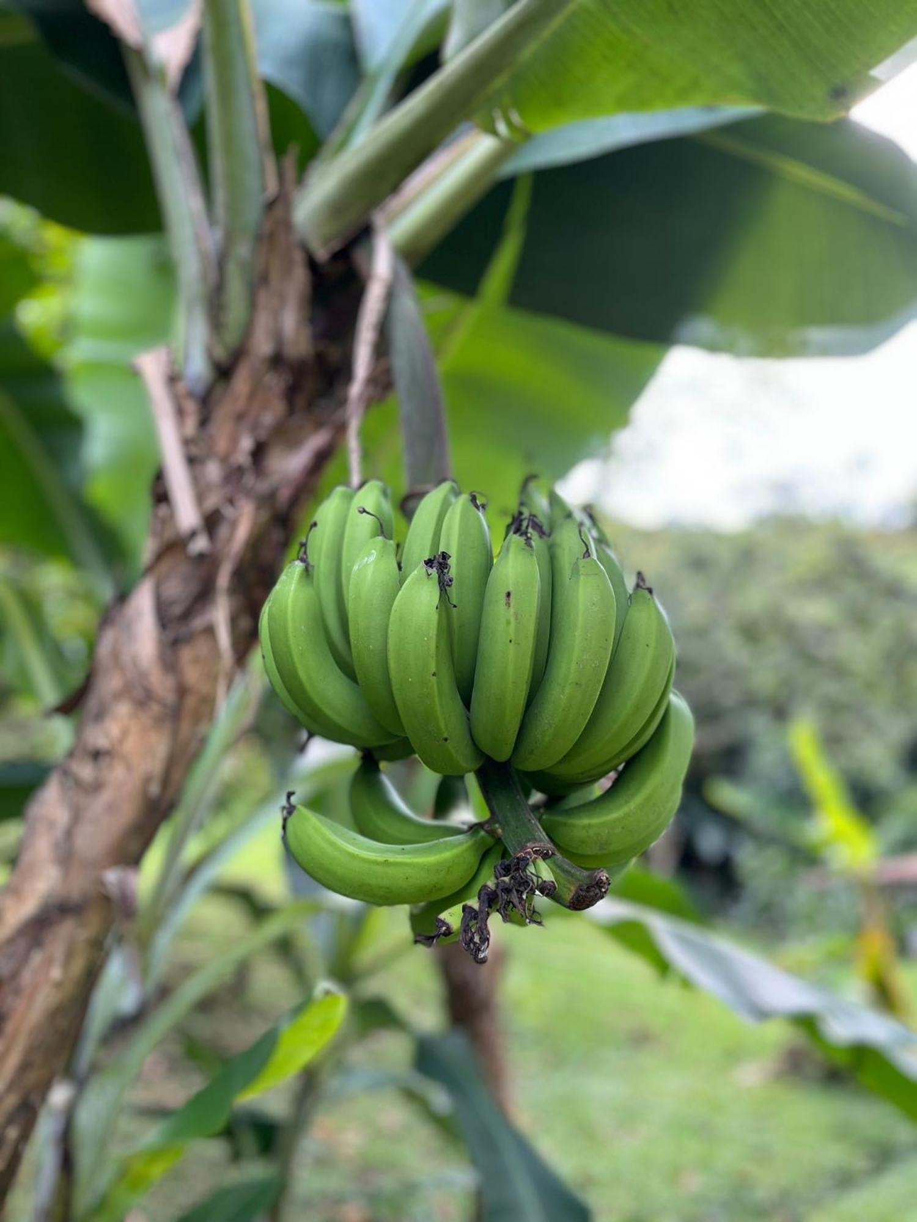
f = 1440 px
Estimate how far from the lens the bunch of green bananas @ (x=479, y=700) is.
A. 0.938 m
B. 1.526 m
A
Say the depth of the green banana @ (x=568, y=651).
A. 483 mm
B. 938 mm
B
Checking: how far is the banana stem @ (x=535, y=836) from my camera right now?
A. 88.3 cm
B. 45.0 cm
A
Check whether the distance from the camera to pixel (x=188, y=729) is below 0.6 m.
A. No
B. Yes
A
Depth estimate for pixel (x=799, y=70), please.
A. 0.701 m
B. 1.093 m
B
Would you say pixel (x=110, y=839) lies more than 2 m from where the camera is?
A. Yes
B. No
B
